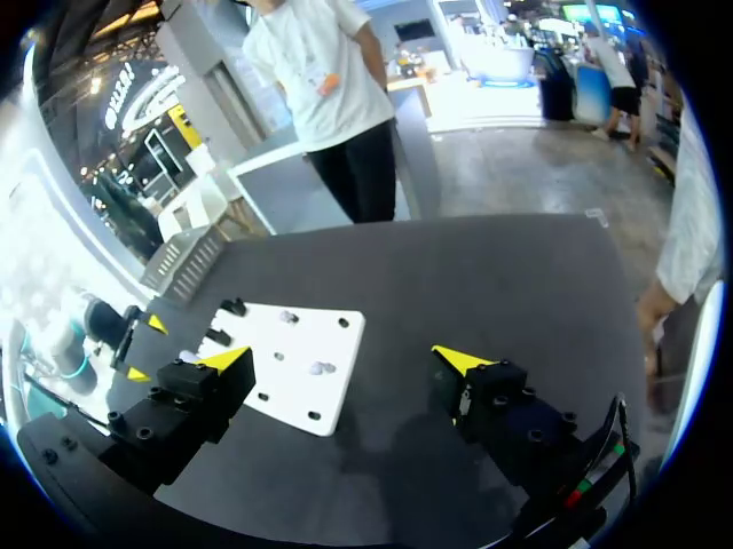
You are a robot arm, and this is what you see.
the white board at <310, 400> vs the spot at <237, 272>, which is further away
The spot at <237, 272>.
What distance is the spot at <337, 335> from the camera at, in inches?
It's 11.5 in away.
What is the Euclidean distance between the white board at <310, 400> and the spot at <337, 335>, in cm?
approx 8.8 cm
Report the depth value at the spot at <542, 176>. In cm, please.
Maybe 125.8 cm.
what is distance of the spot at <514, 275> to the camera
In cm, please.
It's 25.1 cm away.
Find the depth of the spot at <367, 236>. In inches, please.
I'd estimate 16.0 in.
